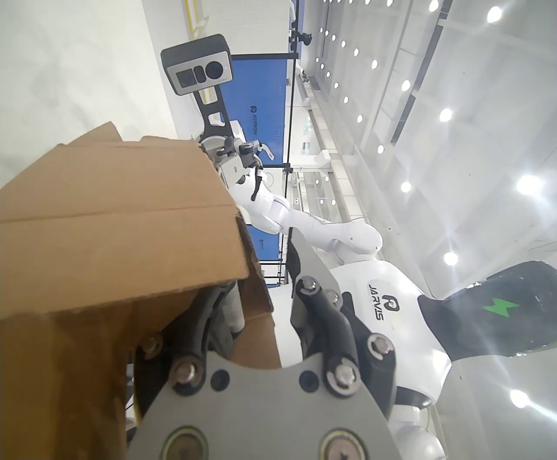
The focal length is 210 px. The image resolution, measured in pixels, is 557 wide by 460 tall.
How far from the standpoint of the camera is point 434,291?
4114 millimetres

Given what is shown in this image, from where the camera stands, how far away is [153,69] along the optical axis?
1.541 ft

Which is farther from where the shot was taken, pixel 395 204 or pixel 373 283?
pixel 395 204

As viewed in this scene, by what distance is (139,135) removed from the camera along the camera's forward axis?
437 mm

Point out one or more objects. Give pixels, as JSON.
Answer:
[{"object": "carton", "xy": [109, 218]}]

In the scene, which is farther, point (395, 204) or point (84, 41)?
point (395, 204)

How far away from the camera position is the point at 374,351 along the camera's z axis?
6.8 centimetres

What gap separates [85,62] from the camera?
0.28 meters

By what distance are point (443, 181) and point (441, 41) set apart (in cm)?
264.5

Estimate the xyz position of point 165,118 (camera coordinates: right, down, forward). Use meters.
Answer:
(-0.273, -0.310, 0.548)

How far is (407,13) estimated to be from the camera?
152.87 inches

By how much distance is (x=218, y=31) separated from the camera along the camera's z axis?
218.4 centimetres

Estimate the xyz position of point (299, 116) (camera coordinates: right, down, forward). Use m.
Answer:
(1.115, -3.954, 6.974)

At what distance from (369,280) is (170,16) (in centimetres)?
257.4

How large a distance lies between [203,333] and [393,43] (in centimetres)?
675.6

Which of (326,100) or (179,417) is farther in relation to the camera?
(326,100)

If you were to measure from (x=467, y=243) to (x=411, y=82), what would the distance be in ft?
11.54

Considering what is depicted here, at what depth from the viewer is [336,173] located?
637.5 centimetres
